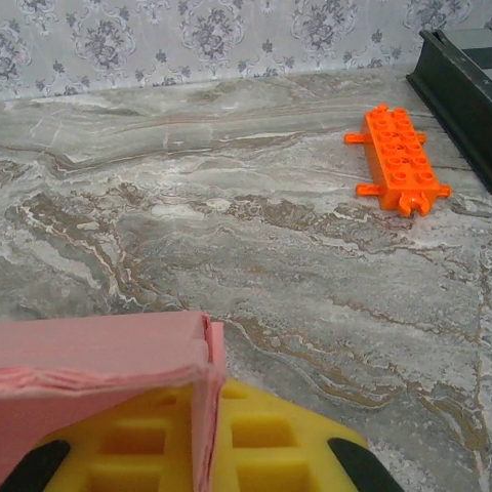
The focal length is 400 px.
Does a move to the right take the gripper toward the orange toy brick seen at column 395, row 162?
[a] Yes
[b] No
a
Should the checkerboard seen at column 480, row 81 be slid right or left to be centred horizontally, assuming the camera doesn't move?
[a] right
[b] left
b
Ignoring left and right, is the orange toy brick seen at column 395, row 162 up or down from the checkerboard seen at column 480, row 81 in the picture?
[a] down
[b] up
a
